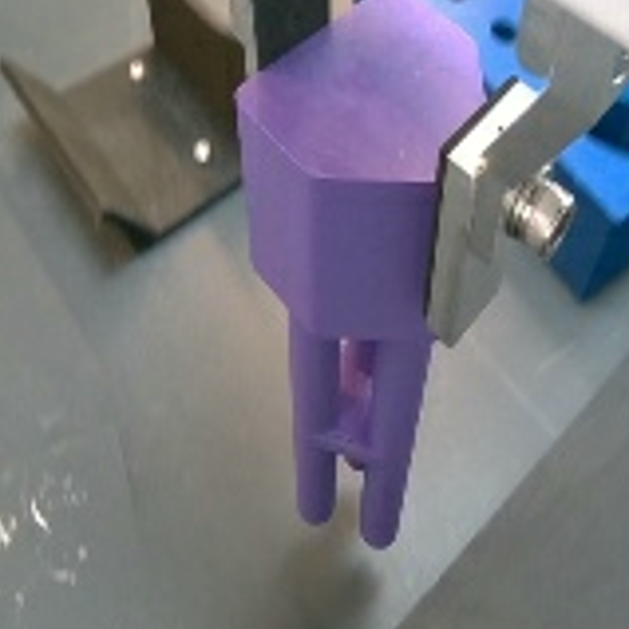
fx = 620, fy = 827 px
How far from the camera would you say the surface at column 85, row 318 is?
32.9 centimetres.
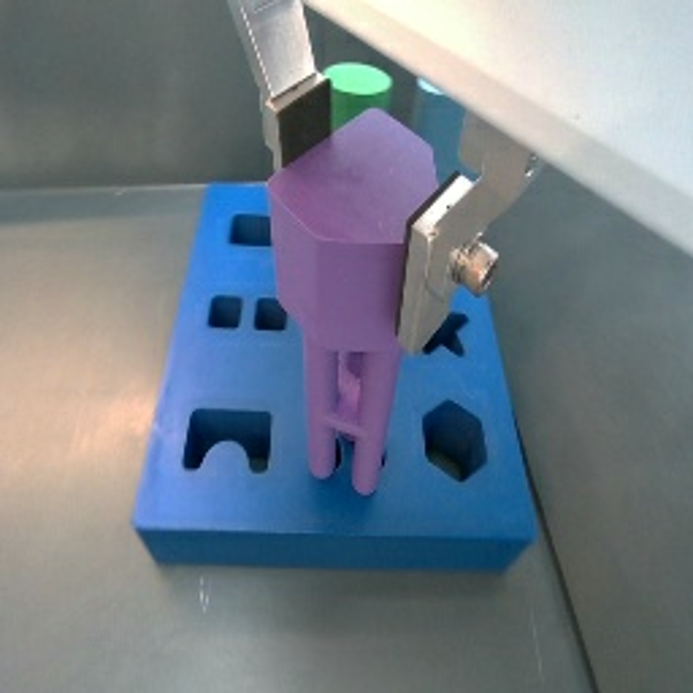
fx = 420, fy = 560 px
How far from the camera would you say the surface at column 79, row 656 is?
24.2 centimetres.
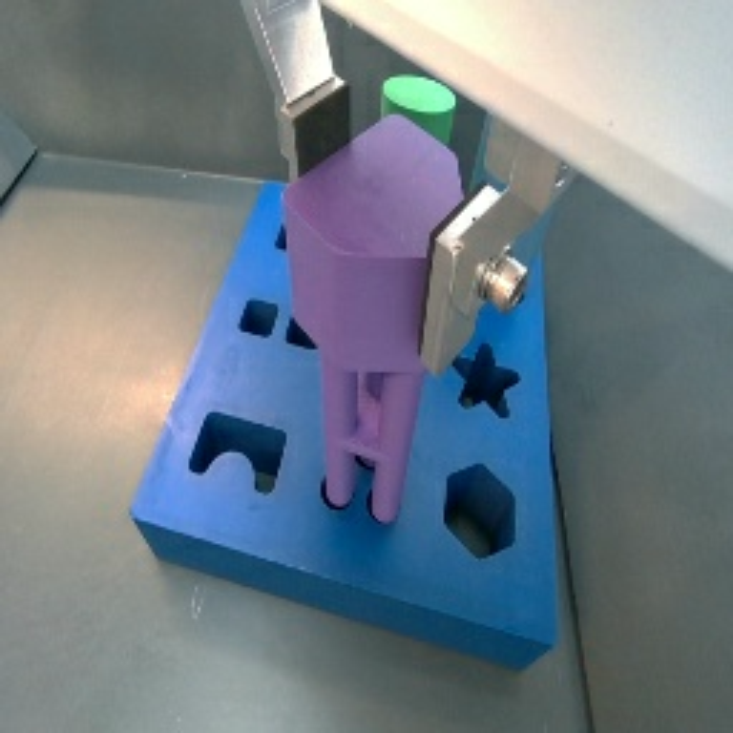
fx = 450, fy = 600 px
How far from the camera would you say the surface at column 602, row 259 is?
34.9 centimetres.
